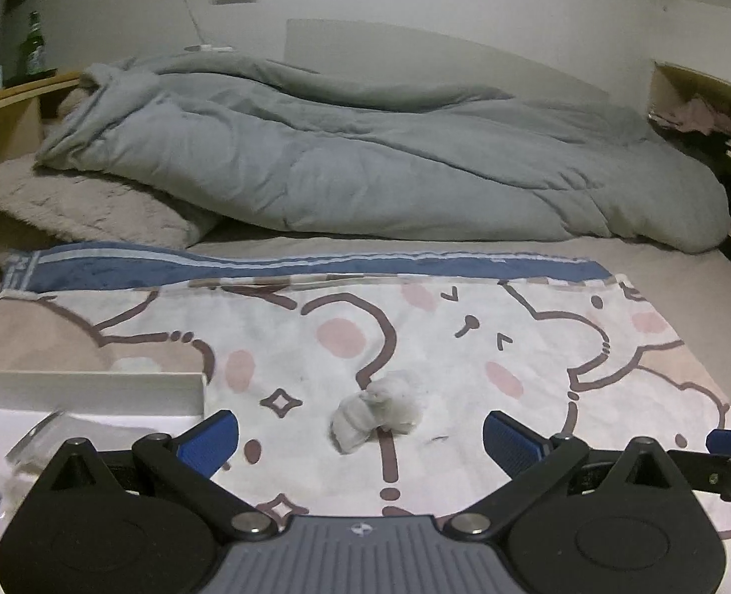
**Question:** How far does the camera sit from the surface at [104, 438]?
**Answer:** 24.0 centimeters

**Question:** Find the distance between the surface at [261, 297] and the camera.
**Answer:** 39.9 centimeters

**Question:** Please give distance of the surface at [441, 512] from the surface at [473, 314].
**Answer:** 23.8 centimeters

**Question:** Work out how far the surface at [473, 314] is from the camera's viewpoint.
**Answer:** 41.8 centimeters

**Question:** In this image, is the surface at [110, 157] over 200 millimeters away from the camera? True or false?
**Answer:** True

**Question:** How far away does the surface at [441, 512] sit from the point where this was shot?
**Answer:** 23.7 centimeters

